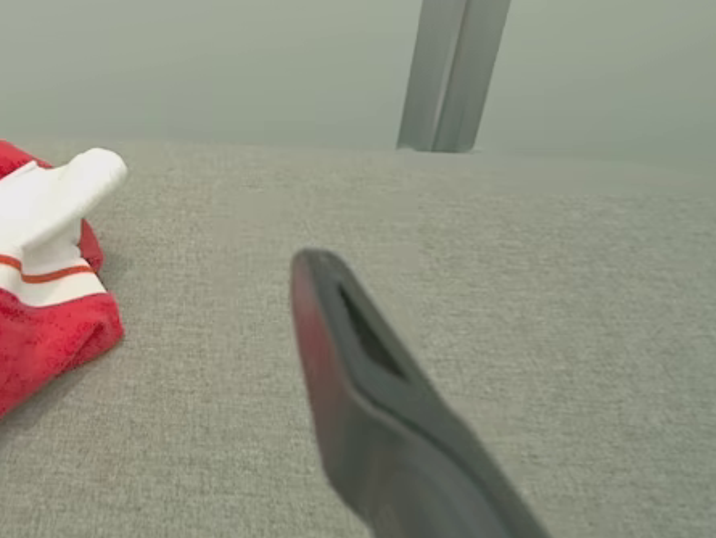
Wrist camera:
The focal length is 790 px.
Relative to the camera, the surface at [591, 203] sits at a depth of 462 millimeters.
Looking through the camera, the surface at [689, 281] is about 398 millimeters away.
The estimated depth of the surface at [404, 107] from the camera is 805 millimeters.
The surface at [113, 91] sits 743 millimeters from the camera.
